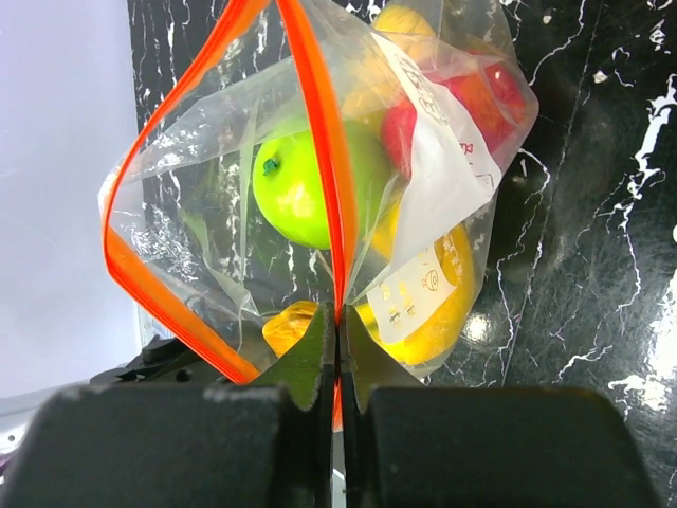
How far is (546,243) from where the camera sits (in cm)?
27.8

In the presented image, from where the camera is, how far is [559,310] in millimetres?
281

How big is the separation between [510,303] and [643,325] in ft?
0.266

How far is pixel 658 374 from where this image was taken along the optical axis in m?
0.251

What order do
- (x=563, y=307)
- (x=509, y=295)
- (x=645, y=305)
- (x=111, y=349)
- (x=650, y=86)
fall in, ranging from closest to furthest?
(x=650, y=86) < (x=645, y=305) < (x=563, y=307) < (x=509, y=295) < (x=111, y=349)

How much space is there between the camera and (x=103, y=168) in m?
0.646

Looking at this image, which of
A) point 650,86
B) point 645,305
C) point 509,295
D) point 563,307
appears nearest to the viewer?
point 650,86

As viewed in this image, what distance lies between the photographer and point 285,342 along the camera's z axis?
0.251 meters

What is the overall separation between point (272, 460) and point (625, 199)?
277 millimetres

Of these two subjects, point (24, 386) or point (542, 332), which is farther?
point (24, 386)

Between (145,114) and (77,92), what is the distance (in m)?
0.103

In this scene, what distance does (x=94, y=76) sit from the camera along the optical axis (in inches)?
23.68

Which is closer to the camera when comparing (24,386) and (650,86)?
(650,86)

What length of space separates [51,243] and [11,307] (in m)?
0.108

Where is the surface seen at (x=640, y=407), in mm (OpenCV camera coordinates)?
(190, 95, 261)

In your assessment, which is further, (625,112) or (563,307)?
(563,307)

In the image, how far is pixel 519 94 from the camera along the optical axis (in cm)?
25.1

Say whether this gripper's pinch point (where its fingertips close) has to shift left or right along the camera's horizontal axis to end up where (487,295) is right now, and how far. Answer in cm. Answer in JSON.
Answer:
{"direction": "right", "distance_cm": 11.1}

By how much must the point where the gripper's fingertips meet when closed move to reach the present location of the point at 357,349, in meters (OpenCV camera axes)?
(0.005, 0.002, -0.052)

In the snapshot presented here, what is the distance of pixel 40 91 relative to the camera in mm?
560

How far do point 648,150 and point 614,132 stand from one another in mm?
21

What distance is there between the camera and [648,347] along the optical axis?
251mm

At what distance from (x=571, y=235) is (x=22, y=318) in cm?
73.9

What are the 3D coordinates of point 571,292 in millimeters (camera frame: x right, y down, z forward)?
(152, 23, 273)

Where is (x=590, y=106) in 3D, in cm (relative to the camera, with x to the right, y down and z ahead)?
(14.8, -9.1, 24.5)

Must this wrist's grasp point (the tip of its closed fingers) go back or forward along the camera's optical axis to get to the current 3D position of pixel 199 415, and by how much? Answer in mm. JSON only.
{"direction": "back", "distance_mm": 117}

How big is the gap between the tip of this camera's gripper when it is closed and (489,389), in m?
0.117
